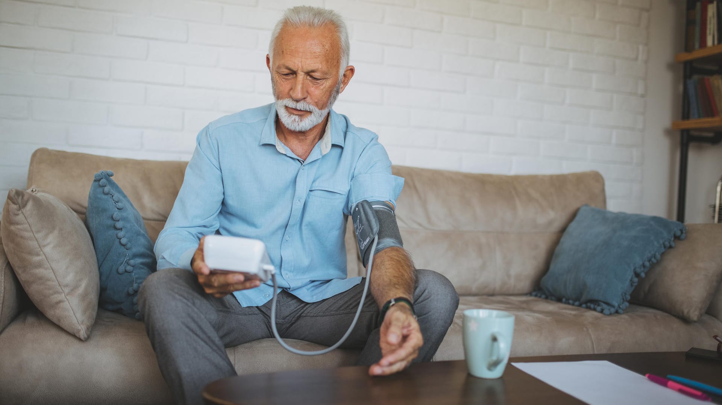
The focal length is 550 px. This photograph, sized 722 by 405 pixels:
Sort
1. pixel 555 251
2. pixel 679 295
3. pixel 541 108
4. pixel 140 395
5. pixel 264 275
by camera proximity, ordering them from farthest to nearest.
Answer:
pixel 541 108, pixel 555 251, pixel 679 295, pixel 140 395, pixel 264 275

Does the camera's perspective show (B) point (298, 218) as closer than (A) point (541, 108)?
Yes

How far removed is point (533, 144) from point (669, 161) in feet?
2.76

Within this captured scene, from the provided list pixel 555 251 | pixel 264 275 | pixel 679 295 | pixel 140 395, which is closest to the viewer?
pixel 264 275

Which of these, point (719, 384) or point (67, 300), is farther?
point (67, 300)

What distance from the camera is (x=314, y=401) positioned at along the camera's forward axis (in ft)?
2.42

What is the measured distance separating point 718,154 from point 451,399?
9.38ft

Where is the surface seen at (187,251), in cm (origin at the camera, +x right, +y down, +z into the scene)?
(-38, 10, 118)

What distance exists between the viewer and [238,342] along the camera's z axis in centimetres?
131

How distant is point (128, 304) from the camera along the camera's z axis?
142 centimetres

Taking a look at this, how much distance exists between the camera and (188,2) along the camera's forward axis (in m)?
2.12

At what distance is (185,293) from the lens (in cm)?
105

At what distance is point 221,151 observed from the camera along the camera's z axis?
1.43 m

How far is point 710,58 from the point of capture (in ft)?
8.93

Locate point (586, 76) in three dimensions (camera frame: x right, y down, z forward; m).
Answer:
(1.11, -0.62, 2.68)

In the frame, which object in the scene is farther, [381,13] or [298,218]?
[381,13]

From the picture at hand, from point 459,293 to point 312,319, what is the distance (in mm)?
874

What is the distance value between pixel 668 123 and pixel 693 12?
550 millimetres

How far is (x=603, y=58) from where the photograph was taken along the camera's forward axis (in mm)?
2709

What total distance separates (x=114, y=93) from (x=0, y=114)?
388 mm

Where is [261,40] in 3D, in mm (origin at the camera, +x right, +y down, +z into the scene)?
(-399, -651, 2201)

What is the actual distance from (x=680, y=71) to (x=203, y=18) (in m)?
2.41

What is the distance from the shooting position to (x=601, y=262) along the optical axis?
1895mm
